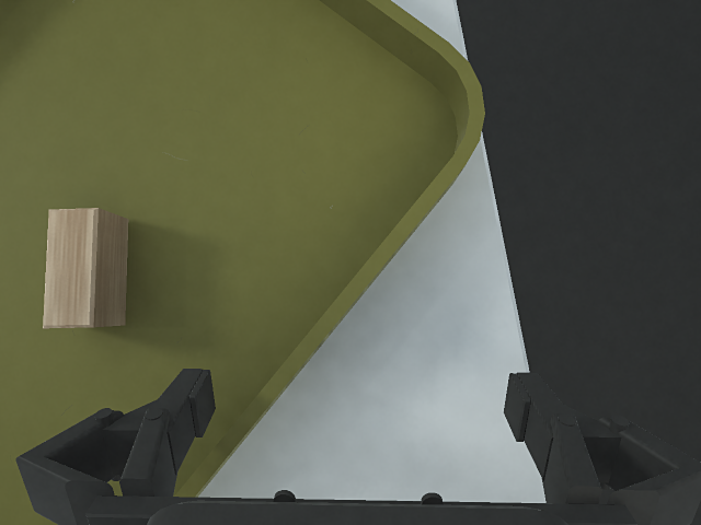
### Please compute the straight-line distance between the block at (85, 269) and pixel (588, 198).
approximately 0.875 m

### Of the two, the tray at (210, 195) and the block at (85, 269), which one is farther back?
the tray

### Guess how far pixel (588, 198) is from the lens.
approximately 0.832 m

